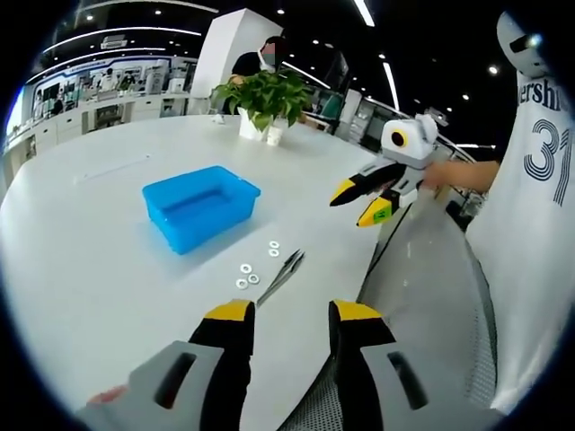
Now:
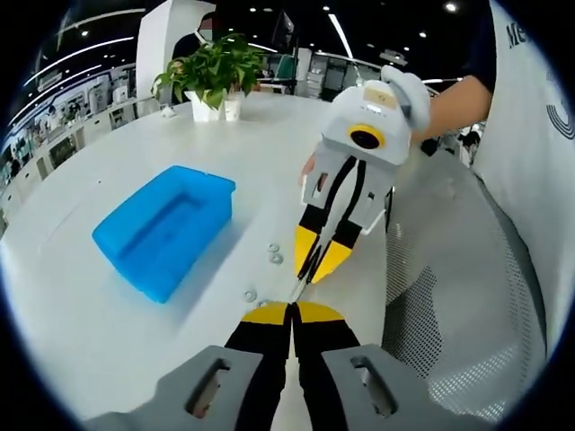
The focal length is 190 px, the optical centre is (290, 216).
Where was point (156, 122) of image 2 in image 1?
[206, 124]
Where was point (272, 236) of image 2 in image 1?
[277, 238]
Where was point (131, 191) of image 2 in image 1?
[175, 173]
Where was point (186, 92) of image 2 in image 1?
[239, 108]
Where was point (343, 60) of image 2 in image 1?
[389, 111]
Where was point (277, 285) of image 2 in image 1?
[269, 269]
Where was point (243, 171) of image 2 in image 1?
[270, 187]
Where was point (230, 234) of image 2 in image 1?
[246, 227]
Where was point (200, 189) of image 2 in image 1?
[233, 189]
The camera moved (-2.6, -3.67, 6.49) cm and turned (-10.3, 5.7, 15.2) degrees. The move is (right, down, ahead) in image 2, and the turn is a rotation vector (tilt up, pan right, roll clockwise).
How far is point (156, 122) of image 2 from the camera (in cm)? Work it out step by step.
In image 1: (206, 124)
Lens distortion: too large to triangulate
Depth ≈ 60.3 cm
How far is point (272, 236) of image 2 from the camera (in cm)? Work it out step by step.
In image 1: (277, 238)
Lens distortion: small
Without the rotation = (277, 238) rotated by (10.3, -5.7, -15.2) degrees = (260, 209)
Parallax in y = 209 - 236 = -27 px
Pixels from centre = 209 - 216 = -7 px
Depth = (focal length * move down - pixels from centre * move ahead) / parallax = (190 * (-3.67) - (-7) * 6.49) / (-27) = (-697.3 - (-45.43)) / (-27) = -651.87 / (-27) = 24.1 cm
